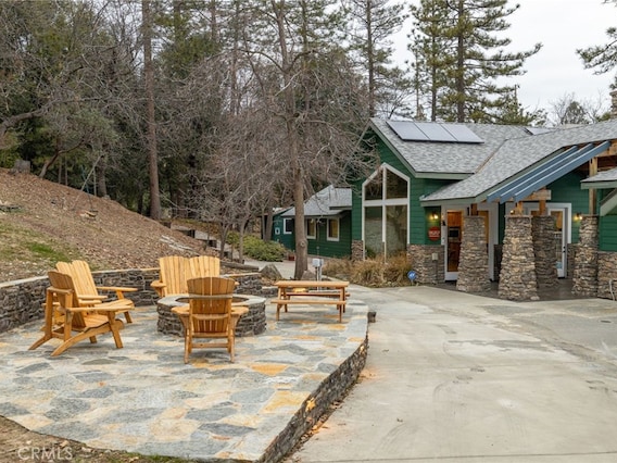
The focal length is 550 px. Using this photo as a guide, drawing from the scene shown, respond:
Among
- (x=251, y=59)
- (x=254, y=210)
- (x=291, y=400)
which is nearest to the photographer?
(x=291, y=400)

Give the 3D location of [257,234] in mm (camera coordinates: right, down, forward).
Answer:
(-3082, 166, 33700)

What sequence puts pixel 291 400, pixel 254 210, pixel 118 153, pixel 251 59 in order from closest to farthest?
pixel 291 400
pixel 251 59
pixel 254 210
pixel 118 153

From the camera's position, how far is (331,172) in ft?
47.6

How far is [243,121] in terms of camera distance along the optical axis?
43.1ft

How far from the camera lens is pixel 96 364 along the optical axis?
5735 mm

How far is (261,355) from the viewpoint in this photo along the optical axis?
622 cm

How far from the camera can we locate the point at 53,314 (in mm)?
7005

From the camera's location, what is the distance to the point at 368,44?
28175 millimetres

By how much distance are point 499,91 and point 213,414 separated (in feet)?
93.1

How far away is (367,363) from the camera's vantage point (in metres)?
7.03

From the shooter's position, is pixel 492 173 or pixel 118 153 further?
pixel 118 153

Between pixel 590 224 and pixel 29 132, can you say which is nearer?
pixel 590 224

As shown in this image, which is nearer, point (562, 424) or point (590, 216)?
point (562, 424)

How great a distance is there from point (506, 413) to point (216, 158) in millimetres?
14290

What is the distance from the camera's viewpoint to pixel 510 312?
10.9 metres

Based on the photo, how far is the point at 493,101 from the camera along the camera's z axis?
29.3m

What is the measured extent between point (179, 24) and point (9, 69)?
7822mm

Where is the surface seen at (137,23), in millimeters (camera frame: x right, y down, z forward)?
(-6496, -7899, 20979)

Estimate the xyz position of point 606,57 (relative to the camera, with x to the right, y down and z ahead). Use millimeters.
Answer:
(13046, -7628, 24089)

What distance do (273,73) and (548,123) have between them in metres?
30.5

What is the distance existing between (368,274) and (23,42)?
1275cm

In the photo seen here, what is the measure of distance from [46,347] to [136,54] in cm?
1737
